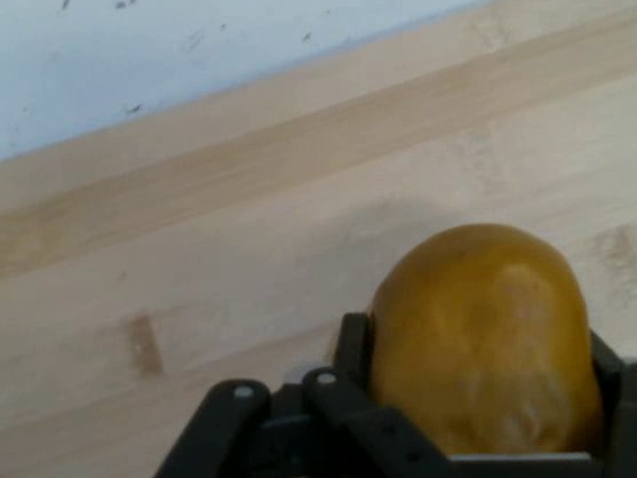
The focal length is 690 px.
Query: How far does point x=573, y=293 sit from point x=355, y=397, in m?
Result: around 0.059 meters
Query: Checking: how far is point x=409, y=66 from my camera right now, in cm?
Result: around 24.6 centimeters
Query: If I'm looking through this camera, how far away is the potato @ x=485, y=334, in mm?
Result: around 144 millimeters
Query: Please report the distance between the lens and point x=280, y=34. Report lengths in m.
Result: around 0.278 meters
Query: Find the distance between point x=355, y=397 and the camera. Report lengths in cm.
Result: around 12.8 centimeters
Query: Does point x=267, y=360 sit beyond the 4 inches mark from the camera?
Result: yep
